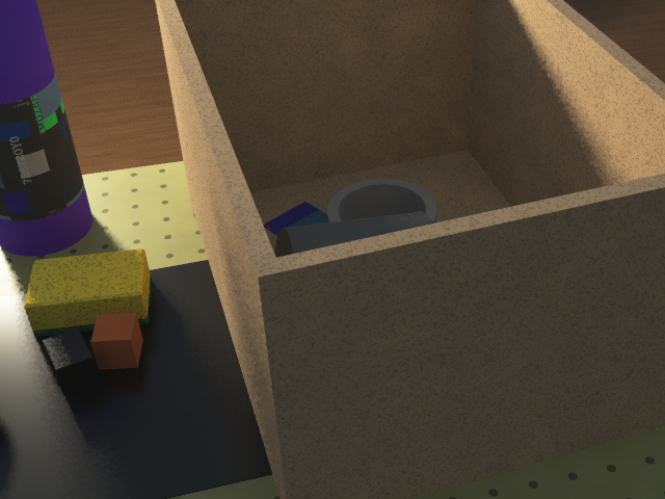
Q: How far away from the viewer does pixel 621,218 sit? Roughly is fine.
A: ~52 cm
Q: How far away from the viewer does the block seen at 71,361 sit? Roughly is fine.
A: ~70 cm
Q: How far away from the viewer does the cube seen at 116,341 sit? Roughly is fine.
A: ~71 cm
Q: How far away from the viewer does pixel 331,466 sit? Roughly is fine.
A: ~57 cm
